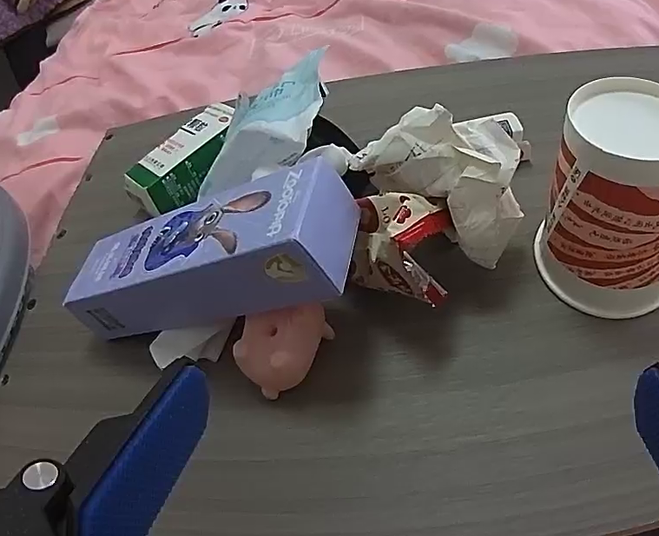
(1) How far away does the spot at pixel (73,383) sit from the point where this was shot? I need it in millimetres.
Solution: 254 mm
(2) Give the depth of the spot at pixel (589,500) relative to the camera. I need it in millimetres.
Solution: 161 mm
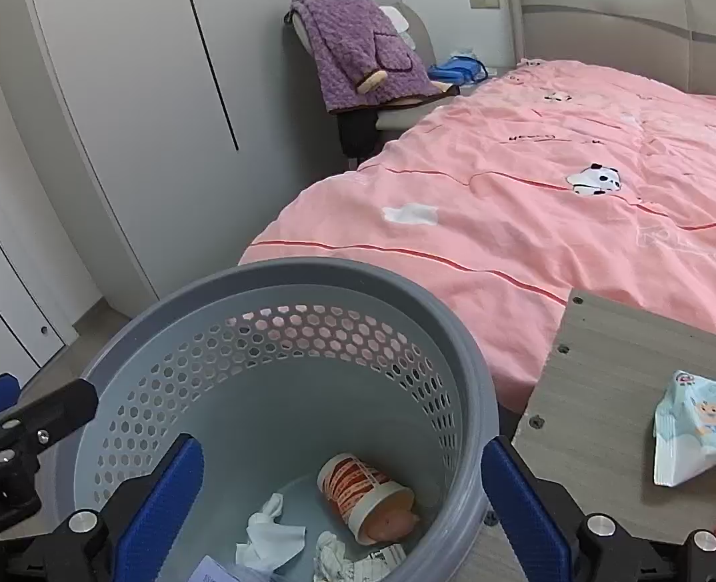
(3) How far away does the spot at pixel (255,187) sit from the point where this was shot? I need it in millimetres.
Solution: 1464 mm
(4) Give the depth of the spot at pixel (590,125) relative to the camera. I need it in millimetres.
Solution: 774 mm
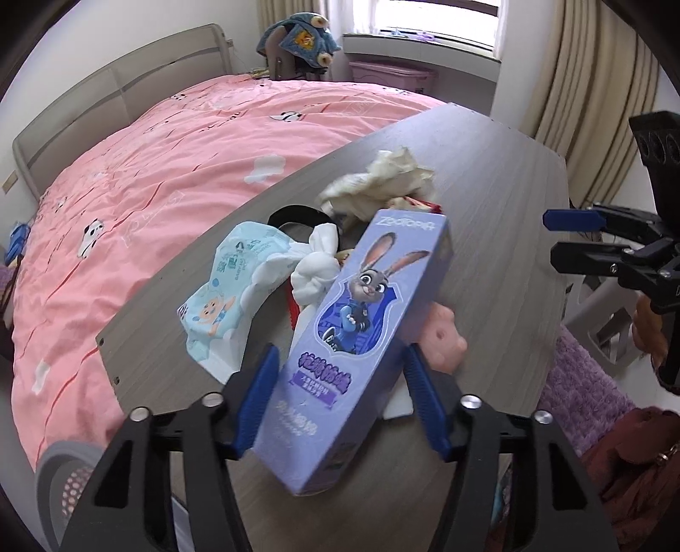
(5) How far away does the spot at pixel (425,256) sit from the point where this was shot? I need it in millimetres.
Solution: 115 mm
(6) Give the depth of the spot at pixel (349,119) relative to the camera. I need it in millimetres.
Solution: 519 mm
